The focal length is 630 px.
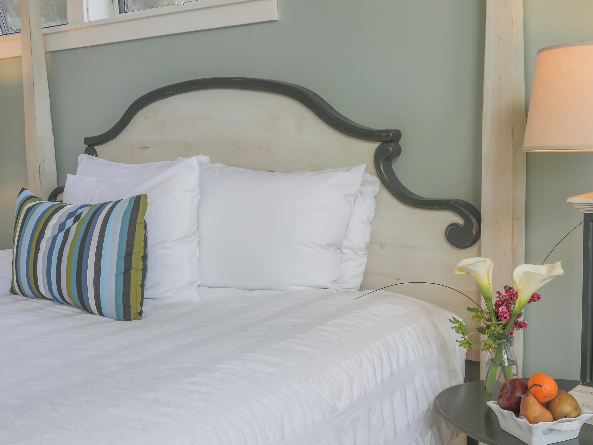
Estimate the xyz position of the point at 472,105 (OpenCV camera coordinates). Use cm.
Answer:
(50, -33, 180)

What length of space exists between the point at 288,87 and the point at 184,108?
48 centimetres

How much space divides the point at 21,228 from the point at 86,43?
1.17 meters

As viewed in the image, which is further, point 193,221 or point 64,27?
point 64,27

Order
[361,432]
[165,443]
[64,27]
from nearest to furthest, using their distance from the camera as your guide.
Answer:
1. [165,443]
2. [361,432]
3. [64,27]

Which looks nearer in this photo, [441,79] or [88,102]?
[441,79]

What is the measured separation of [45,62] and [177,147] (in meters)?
0.99

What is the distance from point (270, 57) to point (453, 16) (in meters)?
0.66

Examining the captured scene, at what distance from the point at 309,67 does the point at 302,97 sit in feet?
0.49

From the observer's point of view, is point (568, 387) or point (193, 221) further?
point (193, 221)

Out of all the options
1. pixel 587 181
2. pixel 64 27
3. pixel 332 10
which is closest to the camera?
pixel 587 181

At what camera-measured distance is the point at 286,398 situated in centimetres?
116

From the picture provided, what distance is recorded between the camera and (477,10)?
177cm

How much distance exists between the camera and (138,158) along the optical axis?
2.50m

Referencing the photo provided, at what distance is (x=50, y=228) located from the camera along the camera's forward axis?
1770 mm

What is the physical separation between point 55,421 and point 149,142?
64.5 inches

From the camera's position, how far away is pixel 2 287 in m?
2.01

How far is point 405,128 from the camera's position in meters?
1.92

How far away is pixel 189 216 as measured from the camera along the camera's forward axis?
5.96 ft

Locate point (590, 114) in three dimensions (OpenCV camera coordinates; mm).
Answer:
(555, -203, 1193)

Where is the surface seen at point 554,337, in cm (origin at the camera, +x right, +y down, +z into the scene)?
(70, 31, 169)

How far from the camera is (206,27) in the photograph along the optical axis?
2.32 m

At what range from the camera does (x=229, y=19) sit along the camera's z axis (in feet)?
7.40
